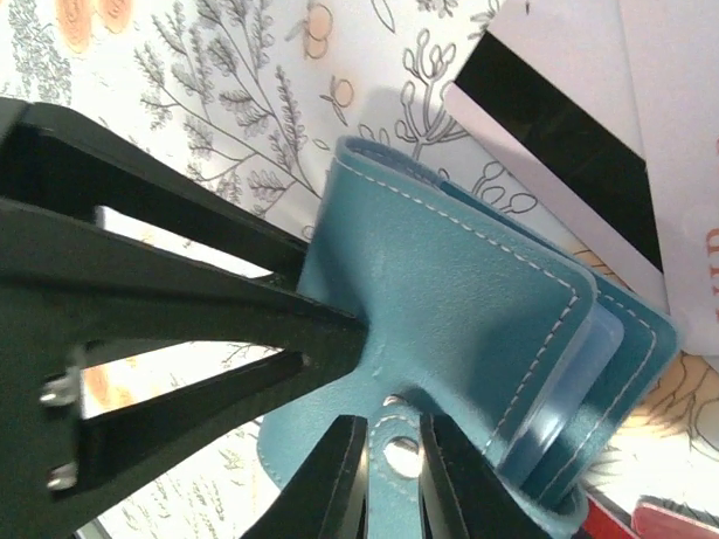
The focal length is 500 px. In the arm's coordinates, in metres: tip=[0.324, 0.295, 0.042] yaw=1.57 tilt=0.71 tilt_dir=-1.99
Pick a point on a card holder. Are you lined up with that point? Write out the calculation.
Card holder: at (492, 316)
Where the gripper would land, going straight down: (448, 409)
Offset right in the image ≈ 0.010 m
Offset up in the image ≈ 0.022 m
Image right, in the arm's axes = (cos(yaw), sin(yaw)) = (cos(1.57), sin(1.57)) = (0.001, 1.000)
Image up, in the arm's axes = (-sin(yaw), cos(yaw)) = (-1.000, 0.001)
Move = offset right * image right + offset up * image up = 0.010 * (0.001, 1.000) + 0.022 * (-1.000, 0.001) = (-0.022, 0.010) m
Goal = tip + move = (0.324, 0.295) + (-0.022, 0.010) = (0.302, 0.305) m
Length of the move = sqrt((-0.022)^2 + 0.010^2) = 0.024 m
Lined up (within 0.02 m)? 0.024 >= 0.02, so no
